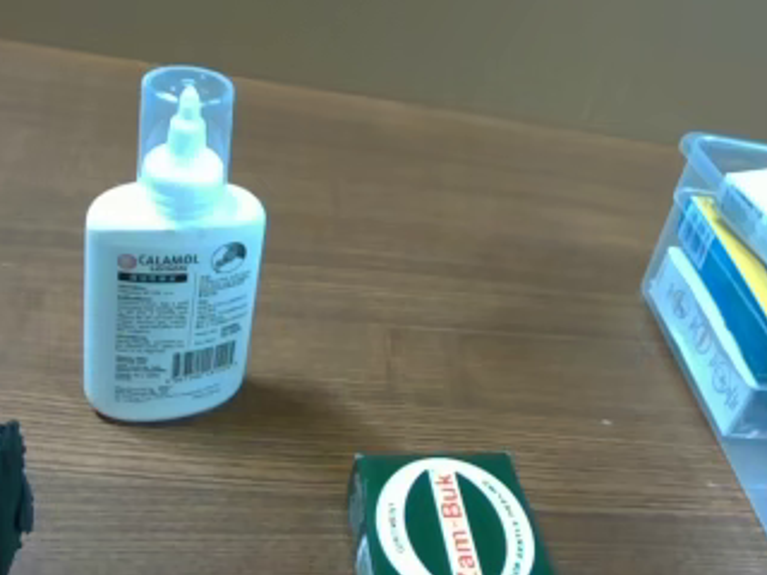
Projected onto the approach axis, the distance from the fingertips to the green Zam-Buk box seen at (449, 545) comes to 11.0 cm.
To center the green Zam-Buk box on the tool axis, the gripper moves 1.5 cm right and 15.0 cm down.
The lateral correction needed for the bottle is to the left.
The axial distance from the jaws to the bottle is 16.0 cm.
